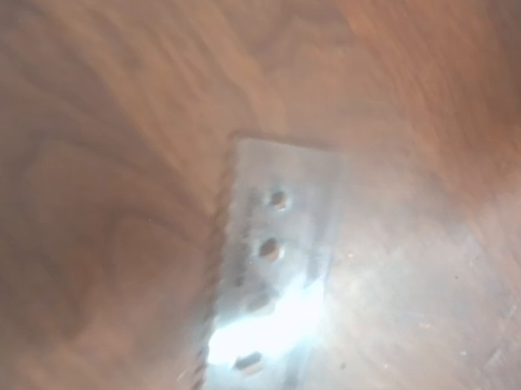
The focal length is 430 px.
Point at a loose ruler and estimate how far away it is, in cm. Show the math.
Position in the image: (256, 345)
Endpoints: (200, 355), (306, 372)
Apparent span = √((306 − 200)² + (372 − 355)²) = 107 px
Physical span ≈ 3.5 cm
Distance = focal length × physical span ÷ apparent span = 430 × 3.5 ÷ 107 = 14.1 cm
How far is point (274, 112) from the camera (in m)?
0.118
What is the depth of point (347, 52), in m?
0.118
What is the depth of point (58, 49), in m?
0.107
